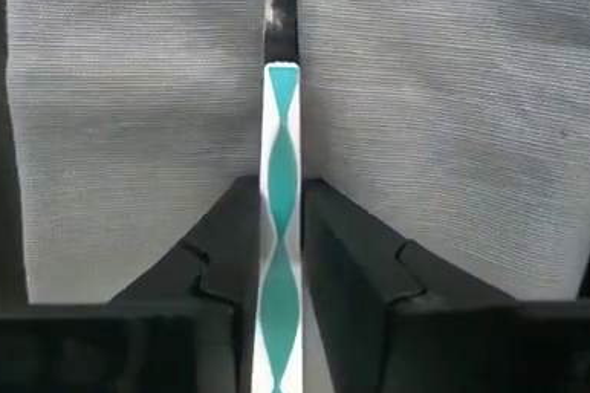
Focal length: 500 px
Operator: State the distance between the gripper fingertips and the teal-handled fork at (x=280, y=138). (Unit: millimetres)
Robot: 18 mm
